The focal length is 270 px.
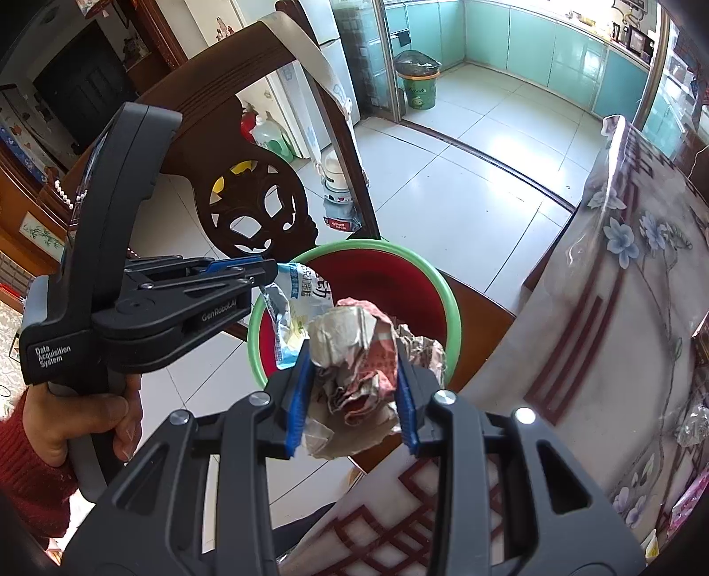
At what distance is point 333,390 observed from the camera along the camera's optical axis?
0.314 ft

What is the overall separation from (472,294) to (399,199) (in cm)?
81.3

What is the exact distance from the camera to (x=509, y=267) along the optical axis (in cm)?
95.6

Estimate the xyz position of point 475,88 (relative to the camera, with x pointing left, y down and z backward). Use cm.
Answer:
(-95.1, -147.1, -158.0)

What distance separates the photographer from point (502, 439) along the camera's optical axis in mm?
60

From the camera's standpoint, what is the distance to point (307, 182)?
4.581 feet

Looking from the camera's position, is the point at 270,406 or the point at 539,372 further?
the point at 539,372

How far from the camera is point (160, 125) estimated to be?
72mm

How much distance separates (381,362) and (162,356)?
3.27 inches

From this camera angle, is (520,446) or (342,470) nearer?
(520,446)

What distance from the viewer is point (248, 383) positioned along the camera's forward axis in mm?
979

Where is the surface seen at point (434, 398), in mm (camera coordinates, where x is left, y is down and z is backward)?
(-25, 37, -75)

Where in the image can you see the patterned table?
[621, 332]

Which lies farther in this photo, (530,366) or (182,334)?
(530,366)

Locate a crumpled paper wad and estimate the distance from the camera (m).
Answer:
(359, 355), 0.097 m

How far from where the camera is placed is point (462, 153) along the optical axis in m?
1.272

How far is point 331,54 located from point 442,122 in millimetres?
784

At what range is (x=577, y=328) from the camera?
0.559ft

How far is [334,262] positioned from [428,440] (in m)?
0.321
